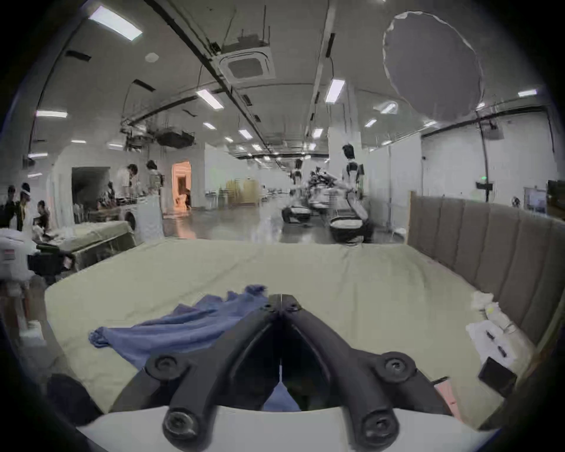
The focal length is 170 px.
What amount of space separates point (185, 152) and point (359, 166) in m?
7.550

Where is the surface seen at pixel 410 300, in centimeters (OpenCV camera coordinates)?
(43.0, 24.9, 41.6)

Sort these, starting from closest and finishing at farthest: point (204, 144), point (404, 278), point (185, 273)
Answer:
point (404, 278) < point (185, 273) < point (204, 144)

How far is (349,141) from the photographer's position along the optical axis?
17.283 feet

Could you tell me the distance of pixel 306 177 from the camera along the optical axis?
13.197ft

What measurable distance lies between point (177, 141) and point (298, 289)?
310.16 inches

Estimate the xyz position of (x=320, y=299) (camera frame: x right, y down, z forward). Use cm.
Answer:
(12.3, 23.7, 50.0)

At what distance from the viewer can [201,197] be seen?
684.5 centimetres

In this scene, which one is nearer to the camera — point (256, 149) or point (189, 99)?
point (189, 99)

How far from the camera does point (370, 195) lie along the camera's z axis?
3.820m

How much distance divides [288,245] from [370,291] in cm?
62.1

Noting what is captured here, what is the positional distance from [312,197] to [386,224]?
253.2 centimetres

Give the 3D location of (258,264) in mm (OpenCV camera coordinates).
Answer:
(-114, 181, 783)

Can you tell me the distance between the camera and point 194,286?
0.561 m

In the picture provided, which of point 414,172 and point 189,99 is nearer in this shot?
point 414,172

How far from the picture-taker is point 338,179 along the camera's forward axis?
2264 millimetres

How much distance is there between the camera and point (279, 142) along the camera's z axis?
8.189m

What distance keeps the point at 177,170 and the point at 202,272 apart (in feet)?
26.901

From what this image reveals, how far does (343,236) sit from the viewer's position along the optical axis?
2.442 meters

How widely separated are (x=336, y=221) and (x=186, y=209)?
279.40 inches

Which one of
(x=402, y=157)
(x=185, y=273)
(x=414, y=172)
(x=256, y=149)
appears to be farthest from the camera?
(x=256, y=149)

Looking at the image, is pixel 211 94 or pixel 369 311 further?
pixel 211 94

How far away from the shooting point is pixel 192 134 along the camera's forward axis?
6.303 meters
